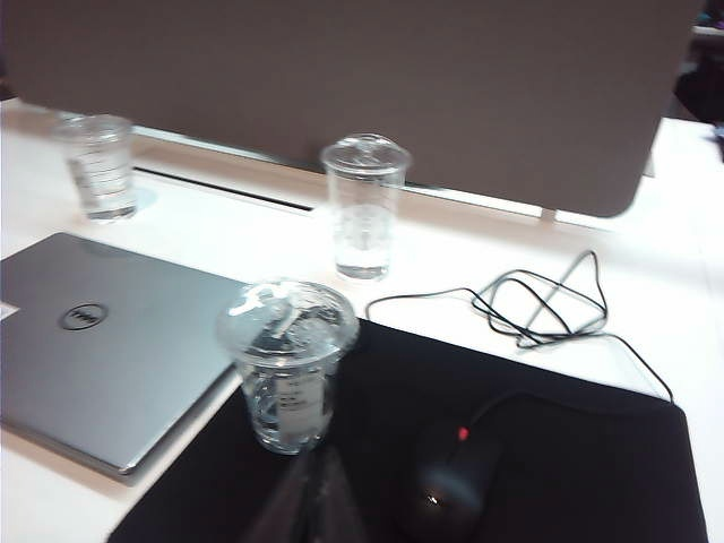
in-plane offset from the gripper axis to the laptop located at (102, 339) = 23.6 cm to the left, then 21.4 cm down.
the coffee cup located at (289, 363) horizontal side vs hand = Left.
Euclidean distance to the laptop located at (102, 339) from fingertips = 43.4 cm.
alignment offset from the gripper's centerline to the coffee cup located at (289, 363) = 4.4 cm to the left, then 13.5 cm down.
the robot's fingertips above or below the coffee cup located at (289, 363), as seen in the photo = Below.
